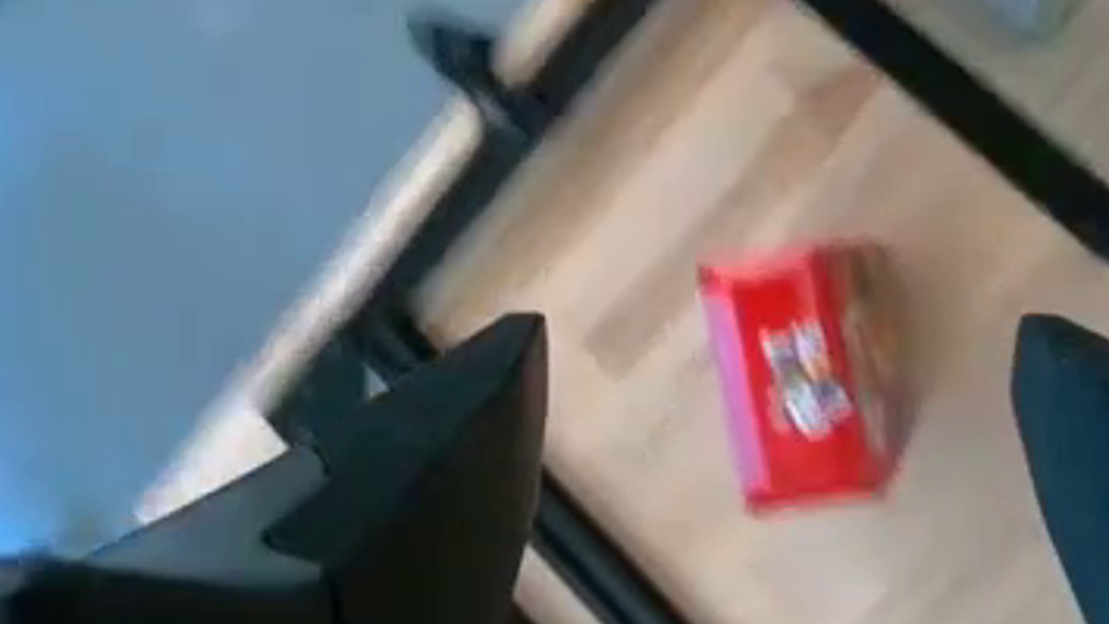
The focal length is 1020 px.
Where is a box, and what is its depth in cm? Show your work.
Pixel: (797, 308)
Edges: (788, 256), (823, 498)
Apparent size = √((823 − 788)² + (498 − 256)²) = 245 px
Physical size ≈ 6.8 cm
Depth = focal length × physical size / apparent size = 1020 × 6.8 / 245 = 28.3 cm
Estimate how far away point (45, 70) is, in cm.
166.6
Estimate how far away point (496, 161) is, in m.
0.440
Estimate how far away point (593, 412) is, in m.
0.439
